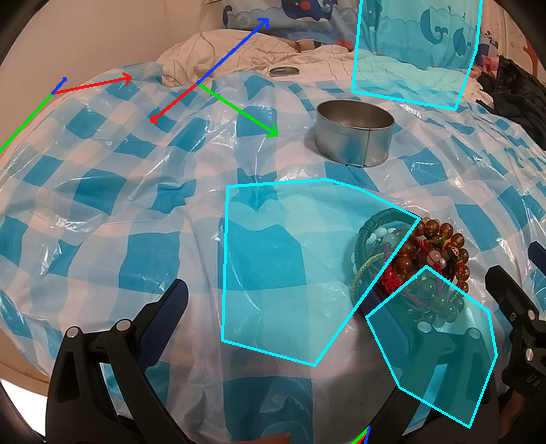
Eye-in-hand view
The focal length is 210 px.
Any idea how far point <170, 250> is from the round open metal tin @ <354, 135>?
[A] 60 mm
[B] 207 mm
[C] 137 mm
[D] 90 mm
B
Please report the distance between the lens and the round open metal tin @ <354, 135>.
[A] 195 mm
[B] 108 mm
A
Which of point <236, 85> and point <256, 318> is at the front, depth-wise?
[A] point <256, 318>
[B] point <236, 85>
A
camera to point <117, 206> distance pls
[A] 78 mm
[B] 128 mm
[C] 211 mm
C
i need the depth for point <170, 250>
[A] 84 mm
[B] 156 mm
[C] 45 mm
B
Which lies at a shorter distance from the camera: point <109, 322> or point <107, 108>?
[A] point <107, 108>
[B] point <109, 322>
B
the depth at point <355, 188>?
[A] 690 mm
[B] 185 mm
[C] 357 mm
B
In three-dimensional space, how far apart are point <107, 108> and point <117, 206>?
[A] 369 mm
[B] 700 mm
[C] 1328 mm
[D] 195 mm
D
